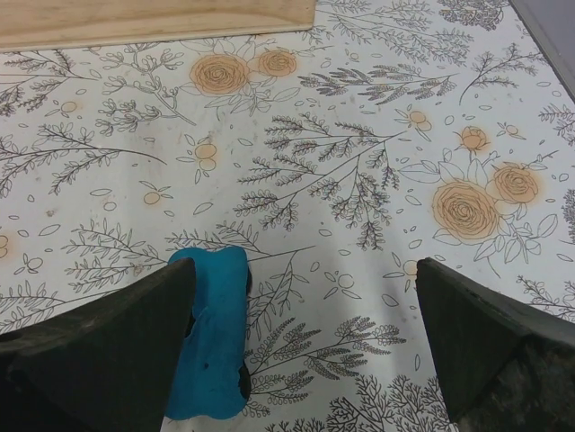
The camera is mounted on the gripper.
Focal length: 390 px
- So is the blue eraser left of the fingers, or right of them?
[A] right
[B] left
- B
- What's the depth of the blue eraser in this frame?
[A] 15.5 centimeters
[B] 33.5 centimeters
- A
